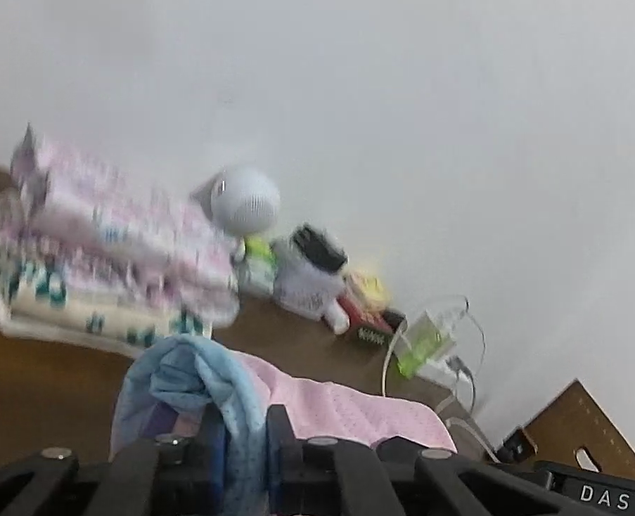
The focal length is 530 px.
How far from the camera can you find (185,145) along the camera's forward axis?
57.9 centimetres

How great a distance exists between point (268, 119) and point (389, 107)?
0.585 ft

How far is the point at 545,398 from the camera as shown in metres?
1.384

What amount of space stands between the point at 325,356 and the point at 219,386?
541 millimetres

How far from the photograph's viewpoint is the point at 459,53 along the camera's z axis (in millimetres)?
689

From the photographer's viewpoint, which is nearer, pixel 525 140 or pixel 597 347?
pixel 525 140

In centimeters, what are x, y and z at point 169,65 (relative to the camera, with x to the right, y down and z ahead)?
(-15.1, -20.6, 51.1)

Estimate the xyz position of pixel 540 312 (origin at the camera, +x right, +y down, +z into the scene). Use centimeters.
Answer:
(61.4, 13.8, 133.6)

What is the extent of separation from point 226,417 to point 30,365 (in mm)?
240

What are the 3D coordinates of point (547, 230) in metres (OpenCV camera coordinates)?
(0.517, -0.066, 1.092)

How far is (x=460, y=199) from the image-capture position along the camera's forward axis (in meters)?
0.879

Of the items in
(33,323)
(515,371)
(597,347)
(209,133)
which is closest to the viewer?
(33,323)

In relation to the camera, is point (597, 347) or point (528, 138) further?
point (597, 347)

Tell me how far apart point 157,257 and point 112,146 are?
24.9 cm

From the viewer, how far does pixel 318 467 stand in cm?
10.3

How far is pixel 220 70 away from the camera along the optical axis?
1.788 feet

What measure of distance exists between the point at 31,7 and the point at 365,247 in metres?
0.593

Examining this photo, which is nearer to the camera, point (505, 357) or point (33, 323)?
point (33, 323)

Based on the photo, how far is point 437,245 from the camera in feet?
3.028

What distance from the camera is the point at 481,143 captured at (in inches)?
32.24

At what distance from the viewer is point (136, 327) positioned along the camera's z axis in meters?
0.360

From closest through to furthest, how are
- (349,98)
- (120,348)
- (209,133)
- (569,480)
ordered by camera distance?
1. (569,480)
2. (120,348)
3. (209,133)
4. (349,98)

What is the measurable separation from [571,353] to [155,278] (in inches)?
53.20
